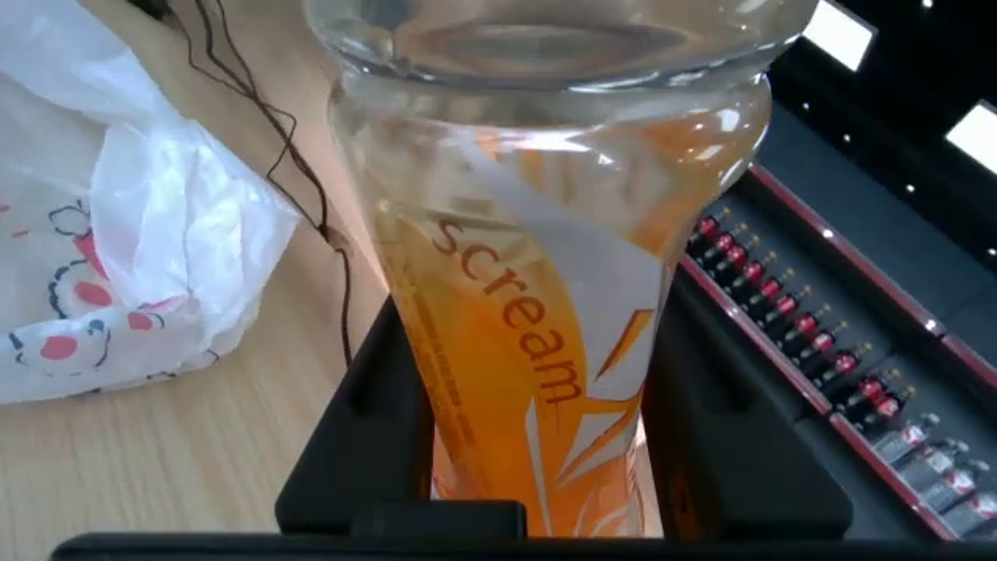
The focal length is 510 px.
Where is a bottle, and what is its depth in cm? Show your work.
Pixel: (905, 438)
Edge pixels: (879, 457), (936, 416)
Apparent span = √((936 − 879)² + (457 − 416)²) = 70 px
True span ≈ 23.0 cm
Depth = focal length × true span ÷ apparent span = 510 × 23.0 ÷ 70 = 167.6 cm
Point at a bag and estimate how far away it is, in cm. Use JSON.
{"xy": [147, 226], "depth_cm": 30.2}
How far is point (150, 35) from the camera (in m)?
0.550
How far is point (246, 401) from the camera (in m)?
0.294
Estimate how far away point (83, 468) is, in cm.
20.5
